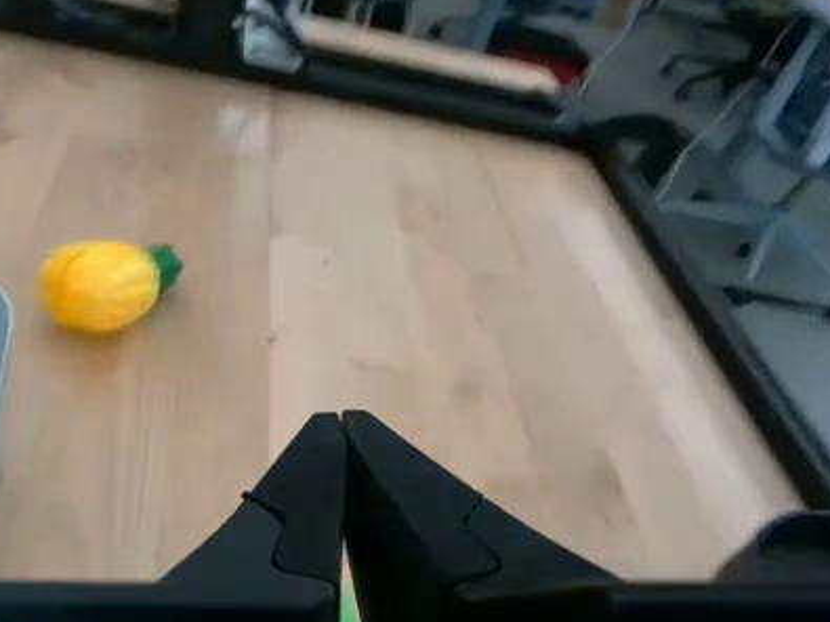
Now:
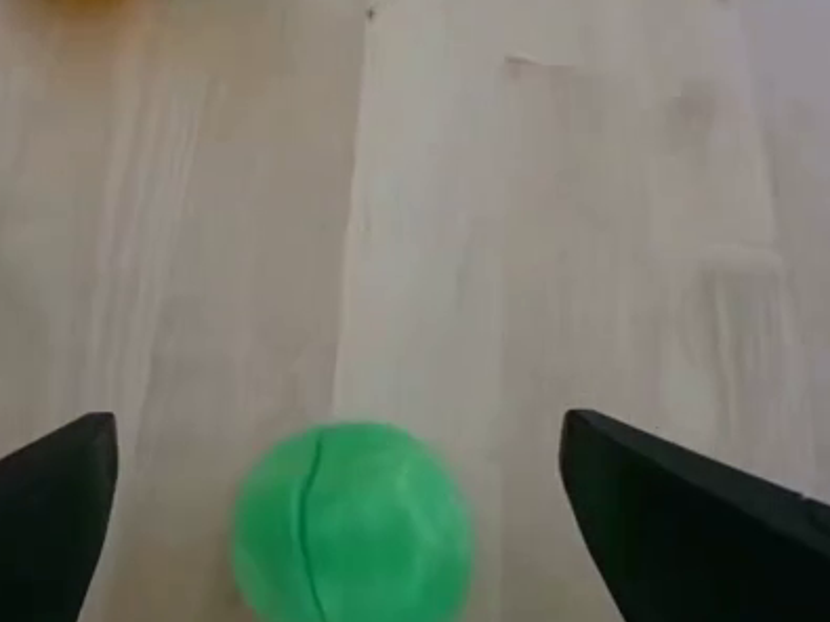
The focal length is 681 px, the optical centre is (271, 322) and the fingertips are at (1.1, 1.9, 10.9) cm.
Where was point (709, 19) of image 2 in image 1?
[473, 336]
